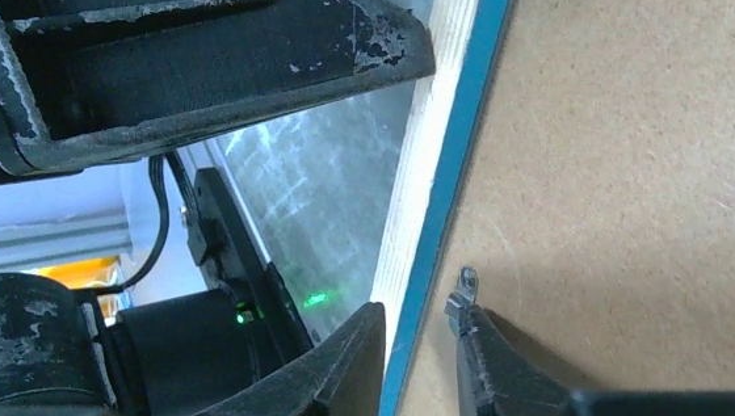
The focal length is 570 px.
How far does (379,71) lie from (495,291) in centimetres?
6.0

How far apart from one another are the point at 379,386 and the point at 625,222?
0.067 meters

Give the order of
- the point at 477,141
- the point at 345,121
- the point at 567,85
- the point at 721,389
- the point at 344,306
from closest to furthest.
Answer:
1. the point at 721,389
2. the point at 567,85
3. the point at 477,141
4. the point at 345,121
5. the point at 344,306

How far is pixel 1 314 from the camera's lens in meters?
0.243

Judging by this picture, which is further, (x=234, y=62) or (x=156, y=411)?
(x=156, y=411)

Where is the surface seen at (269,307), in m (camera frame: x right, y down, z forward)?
(-0.048, 0.051, 0.293)

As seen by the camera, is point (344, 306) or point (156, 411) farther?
point (156, 411)

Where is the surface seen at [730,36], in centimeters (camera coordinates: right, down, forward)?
(5.7, -2.7, 8.4)

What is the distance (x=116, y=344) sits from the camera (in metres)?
0.269

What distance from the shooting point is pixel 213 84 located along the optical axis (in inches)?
4.98

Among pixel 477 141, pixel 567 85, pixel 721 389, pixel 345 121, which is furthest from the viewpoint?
pixel 345 121

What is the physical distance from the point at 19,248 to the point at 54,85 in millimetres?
531

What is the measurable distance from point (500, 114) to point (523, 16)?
0.022 m

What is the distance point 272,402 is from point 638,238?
7.2cm

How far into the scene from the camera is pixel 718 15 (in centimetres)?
8.5

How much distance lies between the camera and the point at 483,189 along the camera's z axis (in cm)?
13.9

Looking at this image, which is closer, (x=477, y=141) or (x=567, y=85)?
(x=567, y=85)

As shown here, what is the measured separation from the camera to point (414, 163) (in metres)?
0.147

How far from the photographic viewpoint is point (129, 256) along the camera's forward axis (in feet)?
2.038

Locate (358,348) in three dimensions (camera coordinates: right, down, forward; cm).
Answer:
(-0.1, 2.7, 10.7)

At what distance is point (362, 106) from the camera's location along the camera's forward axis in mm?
201

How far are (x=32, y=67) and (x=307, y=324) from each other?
18.1 cm

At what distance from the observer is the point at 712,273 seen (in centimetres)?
9.1
